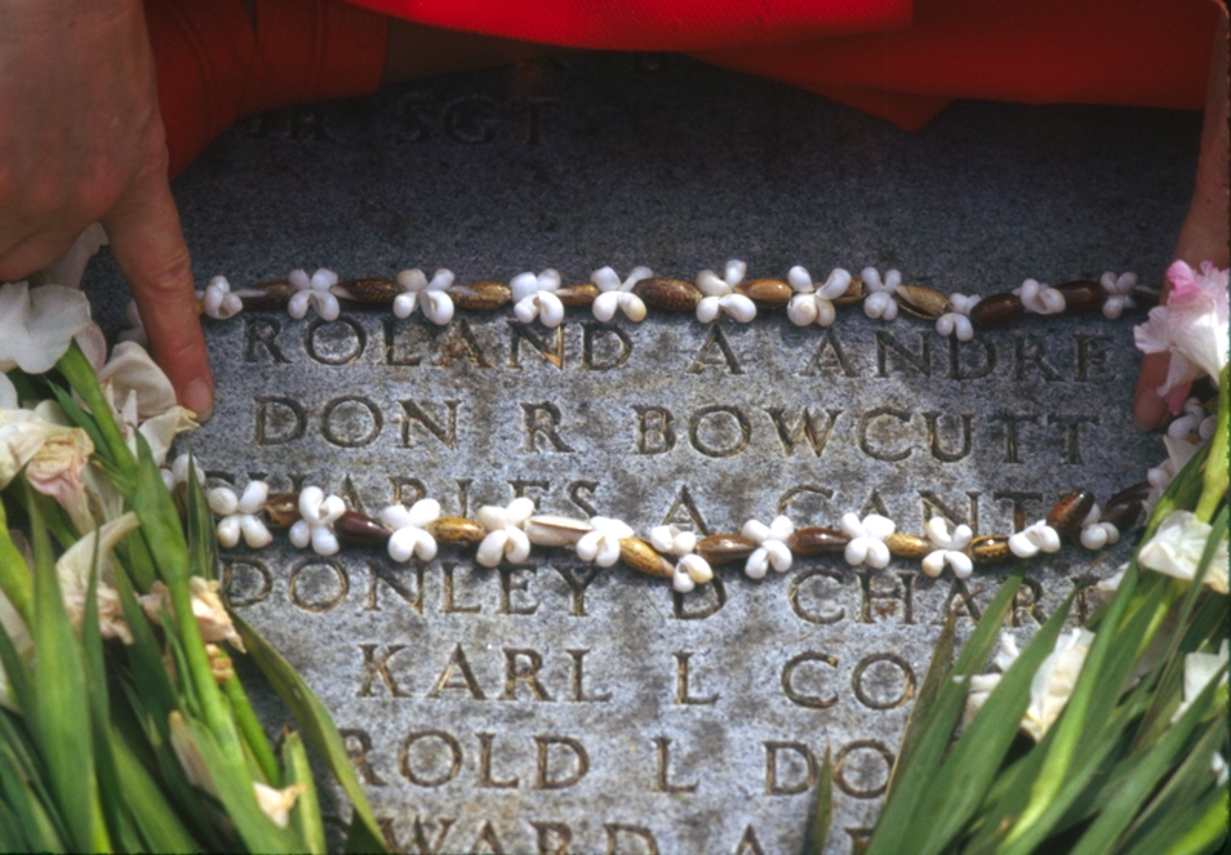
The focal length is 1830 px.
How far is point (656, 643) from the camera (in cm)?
61.3
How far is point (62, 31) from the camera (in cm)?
55.9
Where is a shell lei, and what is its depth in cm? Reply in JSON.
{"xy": [633, 306], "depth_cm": 63.3}
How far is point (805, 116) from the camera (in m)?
0.663
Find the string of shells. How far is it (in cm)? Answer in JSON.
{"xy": [665, 299], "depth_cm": 63.4}
